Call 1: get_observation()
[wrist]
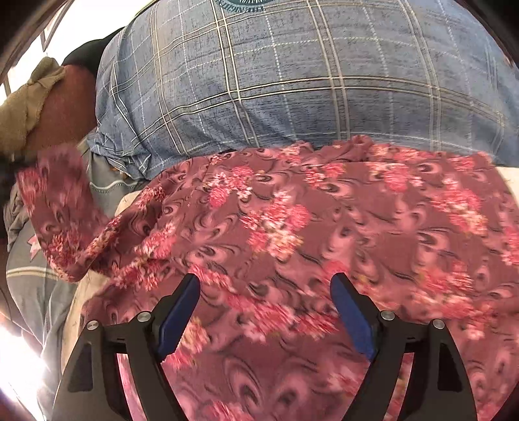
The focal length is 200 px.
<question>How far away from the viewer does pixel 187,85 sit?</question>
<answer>I'd say 29.0 centimeters.</answer>
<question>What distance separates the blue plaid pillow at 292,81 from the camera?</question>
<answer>That's 24.8 centimeters.</answer>
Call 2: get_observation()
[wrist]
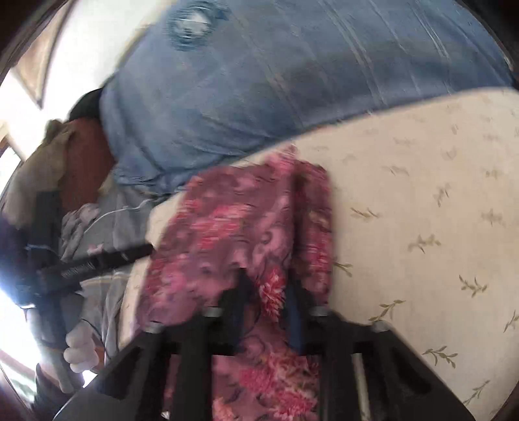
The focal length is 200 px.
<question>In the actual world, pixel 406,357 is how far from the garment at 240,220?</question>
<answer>It's about 14.5 centimeters.</answer>
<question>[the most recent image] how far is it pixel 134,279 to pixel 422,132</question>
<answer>The distance is about 49.0 centimeters.</answer>
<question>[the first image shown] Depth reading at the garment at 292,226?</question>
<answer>Approximately 15.1 centimeters.</answer>
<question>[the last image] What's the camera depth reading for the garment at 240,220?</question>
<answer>Close to 16.2 centimeters.</answer>
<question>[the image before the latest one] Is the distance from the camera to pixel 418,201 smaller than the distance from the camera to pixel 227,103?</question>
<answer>yes</answer>
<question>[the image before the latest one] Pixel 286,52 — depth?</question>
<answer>Approximately 22.3 centimeters.</answer>
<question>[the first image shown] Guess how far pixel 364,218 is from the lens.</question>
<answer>Maybe 13.8 centimeters.</answer>
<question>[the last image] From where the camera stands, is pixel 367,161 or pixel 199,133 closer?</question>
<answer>Pixel 367,161 is closer to the camera.</answer>
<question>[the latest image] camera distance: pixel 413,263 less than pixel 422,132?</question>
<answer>yes</answer>
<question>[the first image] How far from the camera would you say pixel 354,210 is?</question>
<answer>About 14.6 centimeters from the camera.</answer>
